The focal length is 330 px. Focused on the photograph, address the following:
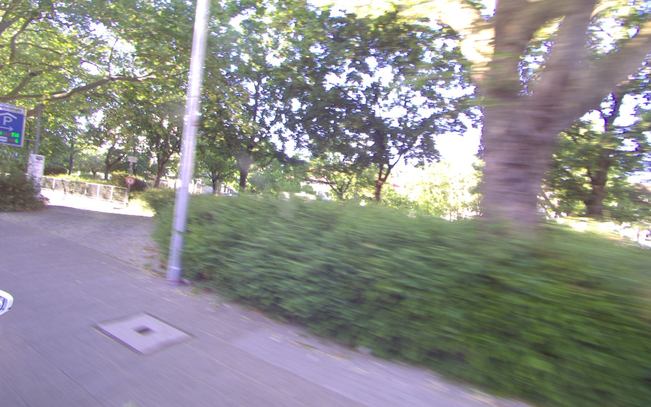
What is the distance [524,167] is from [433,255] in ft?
4.08

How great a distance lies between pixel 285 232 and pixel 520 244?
8.50 feet

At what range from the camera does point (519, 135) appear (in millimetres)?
3334

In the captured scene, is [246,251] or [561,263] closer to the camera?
[561,263]

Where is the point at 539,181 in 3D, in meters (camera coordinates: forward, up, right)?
(3.46, 0.31, 2.20)

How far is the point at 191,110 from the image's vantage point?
16.1ft

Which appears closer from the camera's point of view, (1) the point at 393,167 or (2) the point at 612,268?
(2) the point at 612,268

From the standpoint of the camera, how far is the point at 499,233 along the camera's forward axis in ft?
11.5

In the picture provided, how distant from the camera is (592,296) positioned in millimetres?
2543

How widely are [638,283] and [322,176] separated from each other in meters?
27.0

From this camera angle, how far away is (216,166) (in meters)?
35.9

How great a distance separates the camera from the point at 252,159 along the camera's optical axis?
2316cm

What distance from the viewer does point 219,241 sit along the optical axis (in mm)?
4821

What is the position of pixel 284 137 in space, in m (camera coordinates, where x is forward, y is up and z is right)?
(19.51, 4.21, -2.45)

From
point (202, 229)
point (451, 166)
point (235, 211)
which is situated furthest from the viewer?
point (451, 166)

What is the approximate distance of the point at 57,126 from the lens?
2677 cm

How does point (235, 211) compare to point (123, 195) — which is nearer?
point (235, 211)

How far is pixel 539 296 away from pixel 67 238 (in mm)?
9227

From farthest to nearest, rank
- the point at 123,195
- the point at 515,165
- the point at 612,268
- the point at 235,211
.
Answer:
the point at 123,195
the point at 235,211
the point at 515,165
the point at 612,268

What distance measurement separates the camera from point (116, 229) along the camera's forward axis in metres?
10.2

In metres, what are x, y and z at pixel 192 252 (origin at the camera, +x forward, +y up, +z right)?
(5.21, -0.59, -2.10)

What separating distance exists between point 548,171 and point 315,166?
25.3m

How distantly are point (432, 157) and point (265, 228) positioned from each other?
45.2 feet
